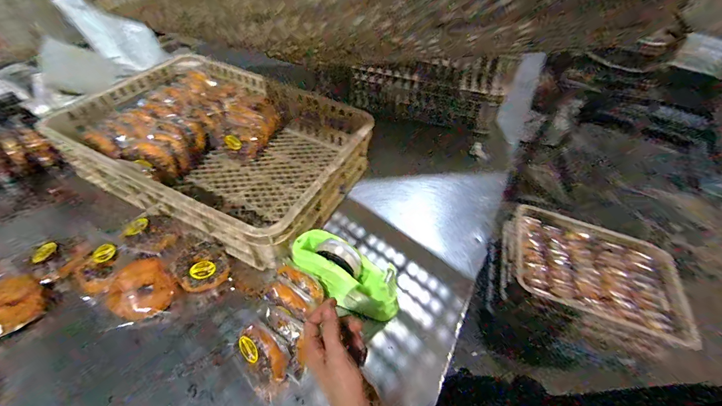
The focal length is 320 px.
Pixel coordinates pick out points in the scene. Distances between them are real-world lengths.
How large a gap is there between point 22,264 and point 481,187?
0.982 metres

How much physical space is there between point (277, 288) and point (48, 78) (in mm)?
2460

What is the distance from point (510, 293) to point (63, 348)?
1.318 meters

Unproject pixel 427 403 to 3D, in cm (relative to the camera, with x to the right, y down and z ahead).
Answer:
(10.4, 31.3, 49.2)

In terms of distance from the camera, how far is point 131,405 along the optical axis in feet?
1.567

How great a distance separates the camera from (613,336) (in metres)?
1.117

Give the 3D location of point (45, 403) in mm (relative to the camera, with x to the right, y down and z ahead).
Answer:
(-468, 297, 471)

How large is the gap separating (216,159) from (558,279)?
1.260m

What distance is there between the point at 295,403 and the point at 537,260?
43.71 inches

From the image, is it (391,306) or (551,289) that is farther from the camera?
(551,289)

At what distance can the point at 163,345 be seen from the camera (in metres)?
0.534

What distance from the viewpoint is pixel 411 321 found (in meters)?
0.578

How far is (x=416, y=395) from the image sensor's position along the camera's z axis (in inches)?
19.53

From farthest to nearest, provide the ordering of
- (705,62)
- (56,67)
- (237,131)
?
(56,67)
(237,131)
(705,62)

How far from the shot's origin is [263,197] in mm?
737

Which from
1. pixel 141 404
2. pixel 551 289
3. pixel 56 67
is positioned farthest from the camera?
pixel 56 67

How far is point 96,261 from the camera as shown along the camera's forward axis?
57.3 centimetres

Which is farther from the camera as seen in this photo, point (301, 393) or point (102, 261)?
point (102, 261)

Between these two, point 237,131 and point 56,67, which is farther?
point 56,67

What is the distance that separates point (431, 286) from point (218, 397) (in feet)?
1.336

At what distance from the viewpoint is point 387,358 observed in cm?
52.4

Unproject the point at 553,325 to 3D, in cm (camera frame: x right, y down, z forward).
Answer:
(73.5, 46.8, 119.7)

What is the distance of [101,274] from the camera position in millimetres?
565
